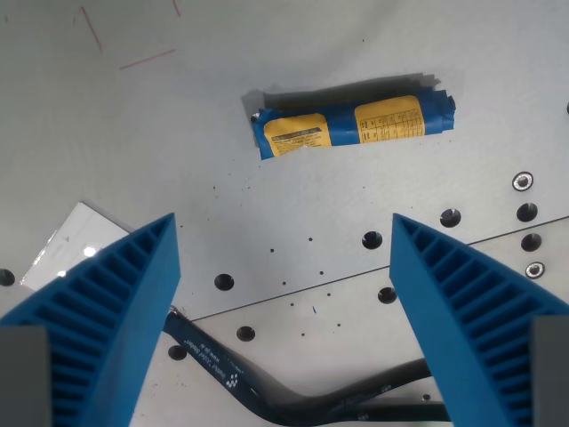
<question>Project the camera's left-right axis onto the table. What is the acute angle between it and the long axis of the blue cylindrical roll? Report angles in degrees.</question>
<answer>10°</answer>
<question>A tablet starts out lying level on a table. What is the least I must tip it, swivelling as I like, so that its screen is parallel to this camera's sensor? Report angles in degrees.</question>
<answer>24°</answer>
